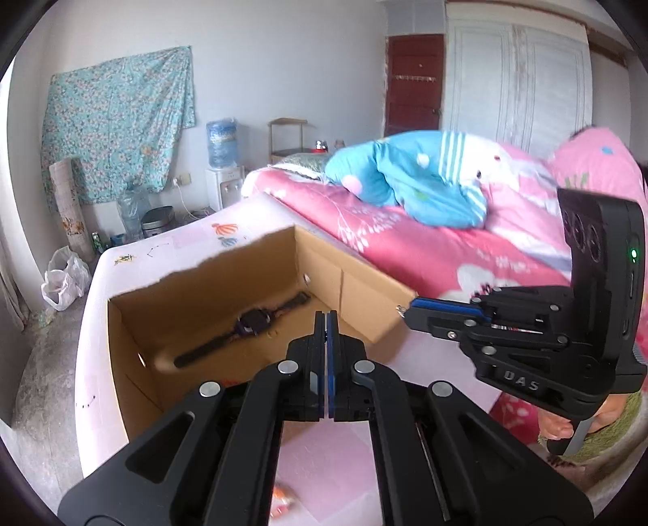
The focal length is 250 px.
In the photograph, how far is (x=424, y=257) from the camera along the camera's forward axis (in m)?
0.465

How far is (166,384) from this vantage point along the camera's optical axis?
0.247 metres

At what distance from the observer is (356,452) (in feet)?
0.669

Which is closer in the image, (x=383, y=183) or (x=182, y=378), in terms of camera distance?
(x=182, y=378)

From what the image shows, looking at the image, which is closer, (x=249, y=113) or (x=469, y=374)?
(x=469, y=374)

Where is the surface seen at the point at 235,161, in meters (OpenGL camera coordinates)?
(-0.714, 0.765, -1.778)

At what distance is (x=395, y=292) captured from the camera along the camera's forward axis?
0.890ft

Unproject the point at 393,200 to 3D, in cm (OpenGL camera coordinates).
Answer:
(20.3, 17.2, -71.4)

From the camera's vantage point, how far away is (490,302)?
5.77 inches

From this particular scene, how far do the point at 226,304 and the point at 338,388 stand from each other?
0.319 m

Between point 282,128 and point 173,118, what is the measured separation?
1027 millimetres

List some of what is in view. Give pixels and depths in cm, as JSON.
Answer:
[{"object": "open cardboard box", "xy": [121, 323], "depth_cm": 22.5}, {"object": "pink floral quilt", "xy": [405, 242], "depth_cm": 50.6}, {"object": "dark wristwatch", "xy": [253, 323], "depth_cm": 33.8}]

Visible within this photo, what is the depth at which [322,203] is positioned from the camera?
0.669 metres

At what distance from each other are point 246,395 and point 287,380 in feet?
0.048

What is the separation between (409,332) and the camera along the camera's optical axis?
1.139 feet

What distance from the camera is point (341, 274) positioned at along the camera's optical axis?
33.5 centimetres

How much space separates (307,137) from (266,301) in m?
2.316

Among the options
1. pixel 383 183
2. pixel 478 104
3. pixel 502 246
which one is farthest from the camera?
pixel 478 104
